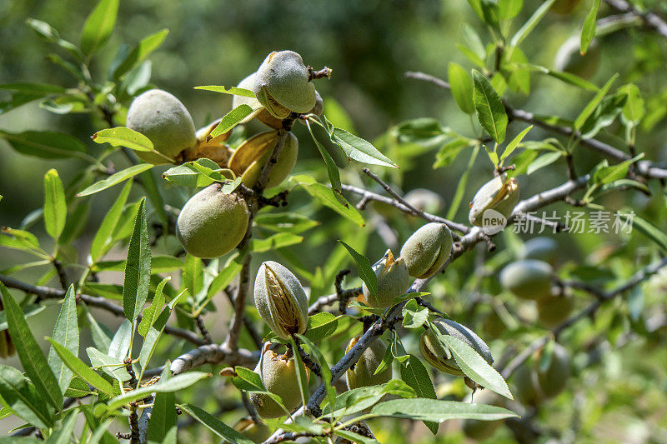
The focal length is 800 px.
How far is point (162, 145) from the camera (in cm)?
43.9
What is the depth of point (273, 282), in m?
0.384
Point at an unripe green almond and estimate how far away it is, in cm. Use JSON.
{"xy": [280, 300], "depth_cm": 38.0}
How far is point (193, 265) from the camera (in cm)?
47.2
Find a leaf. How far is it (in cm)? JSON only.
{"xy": [440, 410], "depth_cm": 33.1}
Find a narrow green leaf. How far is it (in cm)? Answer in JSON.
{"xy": [137, 267], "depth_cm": 38.1}
